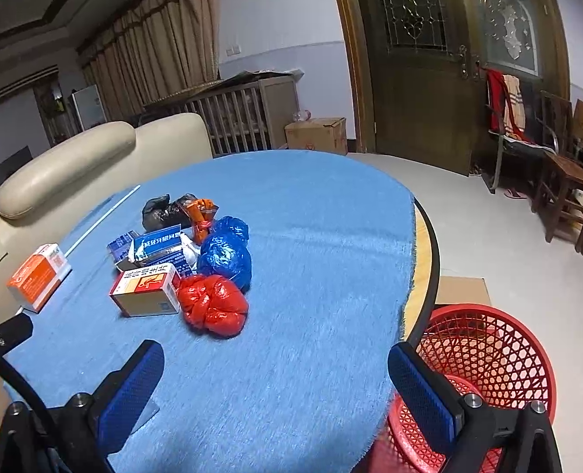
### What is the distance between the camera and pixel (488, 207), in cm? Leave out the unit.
154.3

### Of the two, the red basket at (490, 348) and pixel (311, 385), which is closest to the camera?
pixel (311, 385)

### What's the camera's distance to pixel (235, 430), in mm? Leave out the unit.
175

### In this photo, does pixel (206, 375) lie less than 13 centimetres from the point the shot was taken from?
Nope.

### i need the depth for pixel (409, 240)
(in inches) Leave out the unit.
14.0

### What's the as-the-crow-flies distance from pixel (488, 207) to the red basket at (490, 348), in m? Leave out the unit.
1.717

